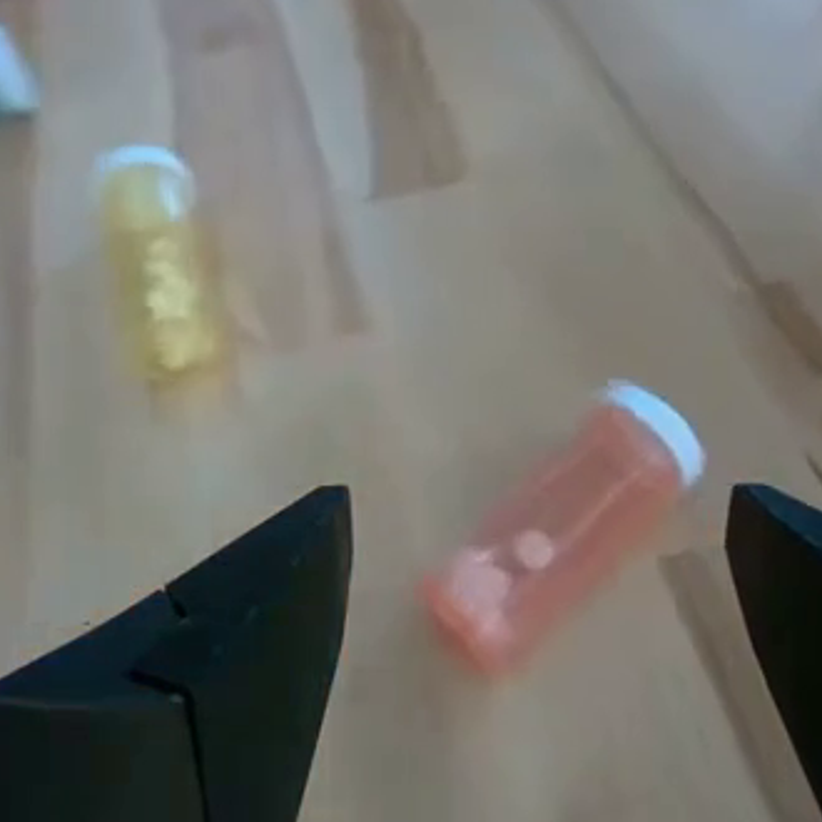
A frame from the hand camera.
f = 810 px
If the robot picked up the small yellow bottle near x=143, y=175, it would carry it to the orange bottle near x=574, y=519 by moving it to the right in the frame.
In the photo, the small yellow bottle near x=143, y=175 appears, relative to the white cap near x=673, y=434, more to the left.
